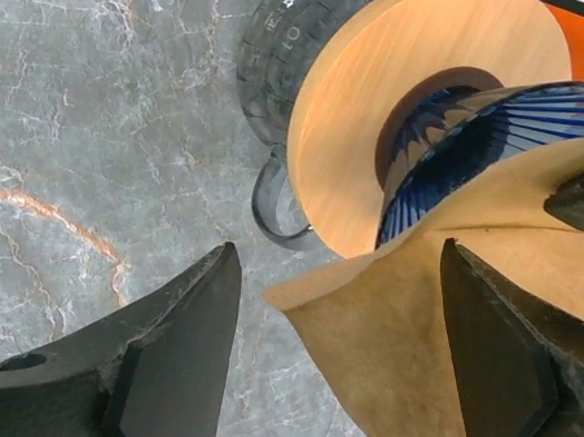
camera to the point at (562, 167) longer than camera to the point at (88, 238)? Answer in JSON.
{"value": false}

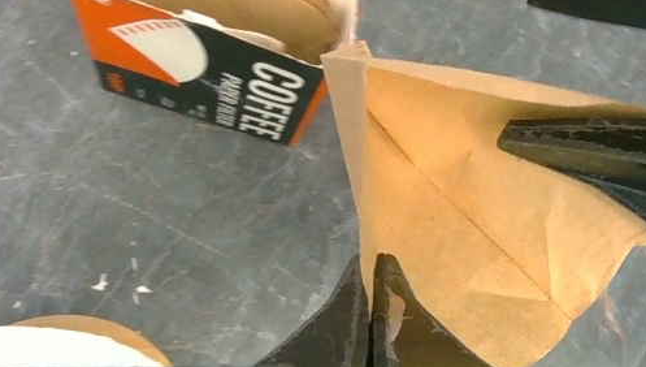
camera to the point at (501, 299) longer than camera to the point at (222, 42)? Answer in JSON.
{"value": false}

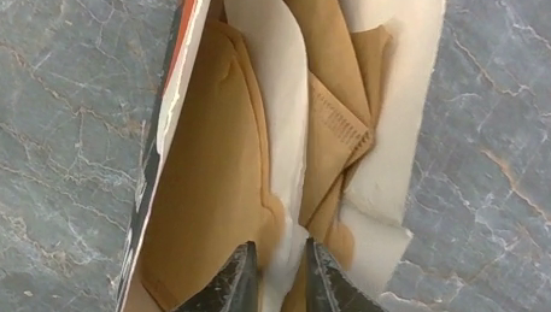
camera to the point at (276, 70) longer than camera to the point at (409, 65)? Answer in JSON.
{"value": true}

